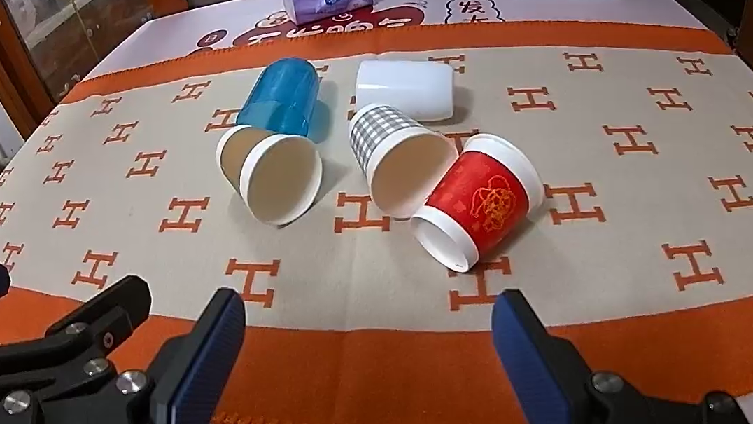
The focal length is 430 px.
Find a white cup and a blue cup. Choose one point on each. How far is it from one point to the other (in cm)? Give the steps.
White cup: pixel (406, 89), depth ≈ 38.5 cm
Blue cup: pixel (283, 99), depth ≈ 38.7 cm
Offset in the image plane ≈ 11.4 cm
Depth offset = 38.7 - 38.5 = 0.2 cm
Total distance = √(offset in the image plane² + depth offset²) = √(11.4² + 0.2²) = 11.4 cm
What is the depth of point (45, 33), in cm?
122.5
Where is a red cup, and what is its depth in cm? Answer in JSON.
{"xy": [478, 201], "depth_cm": 26.5}
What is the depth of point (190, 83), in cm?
57.3
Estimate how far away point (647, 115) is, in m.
0.377
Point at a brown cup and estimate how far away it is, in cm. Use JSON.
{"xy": [271, 176], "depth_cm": 32.8}
